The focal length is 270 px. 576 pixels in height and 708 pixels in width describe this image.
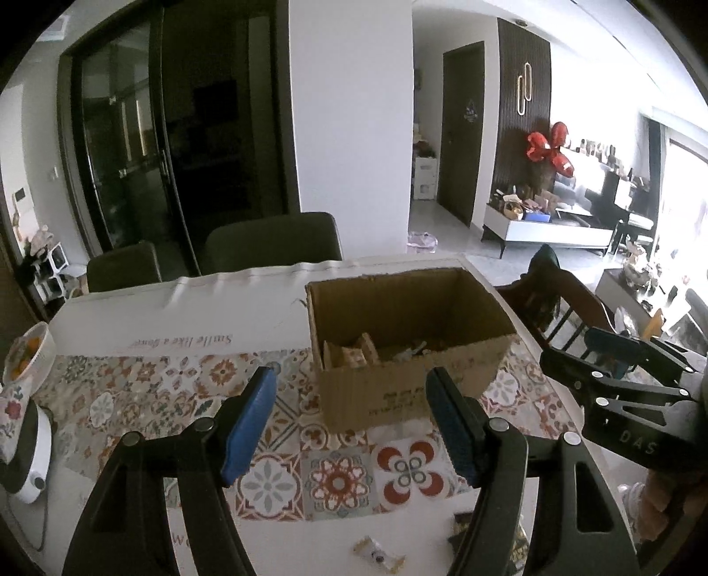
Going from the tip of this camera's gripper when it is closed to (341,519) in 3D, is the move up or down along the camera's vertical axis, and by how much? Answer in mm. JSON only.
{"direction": "down", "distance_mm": 219}

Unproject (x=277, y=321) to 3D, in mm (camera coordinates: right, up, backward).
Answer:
(-144, -38, -520)

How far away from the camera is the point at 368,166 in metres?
1.251

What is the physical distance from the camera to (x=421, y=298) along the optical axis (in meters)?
0.395

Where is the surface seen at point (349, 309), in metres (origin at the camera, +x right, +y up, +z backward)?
(-0.002, -0.011, -0.382)

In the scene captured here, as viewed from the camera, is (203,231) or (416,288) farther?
(203,231)

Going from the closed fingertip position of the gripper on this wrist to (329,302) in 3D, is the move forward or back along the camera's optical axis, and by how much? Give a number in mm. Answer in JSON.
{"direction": "forward", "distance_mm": 238}

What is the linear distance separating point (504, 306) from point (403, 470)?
1.356 ft

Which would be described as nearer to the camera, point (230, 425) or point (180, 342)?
point (230, 425)

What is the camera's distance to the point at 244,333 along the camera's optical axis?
1.617 ft

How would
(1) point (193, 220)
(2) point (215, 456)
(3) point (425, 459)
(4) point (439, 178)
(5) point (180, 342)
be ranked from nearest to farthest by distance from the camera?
(2) point (215, 456) < (3) point (425, 459) < (5) point (180, 342) < (1) point (193, 220) < (4) point (439, 178)

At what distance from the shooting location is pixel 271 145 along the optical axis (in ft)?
3.998

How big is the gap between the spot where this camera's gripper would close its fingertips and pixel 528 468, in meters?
0.092

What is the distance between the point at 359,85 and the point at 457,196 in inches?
87.38

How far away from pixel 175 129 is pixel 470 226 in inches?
109.60

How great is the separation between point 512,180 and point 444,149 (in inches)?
45.15

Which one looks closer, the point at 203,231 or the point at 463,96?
the point at 203,231

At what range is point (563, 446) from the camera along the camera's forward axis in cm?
6.0

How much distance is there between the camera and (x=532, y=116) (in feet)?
5.371

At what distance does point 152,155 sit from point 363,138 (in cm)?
118.4

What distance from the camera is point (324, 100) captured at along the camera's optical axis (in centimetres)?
100.7

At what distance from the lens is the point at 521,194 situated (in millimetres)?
2024

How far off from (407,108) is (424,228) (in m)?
1.650

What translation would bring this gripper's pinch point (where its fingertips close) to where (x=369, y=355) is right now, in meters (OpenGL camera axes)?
(0.028, -0.045, -0.266)

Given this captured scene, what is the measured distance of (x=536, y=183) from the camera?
1983mm

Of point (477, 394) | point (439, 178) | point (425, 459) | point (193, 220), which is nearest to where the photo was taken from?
point (425, 459)

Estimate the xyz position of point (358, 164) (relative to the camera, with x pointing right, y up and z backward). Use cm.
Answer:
(3.9, 68.2, -123.8)
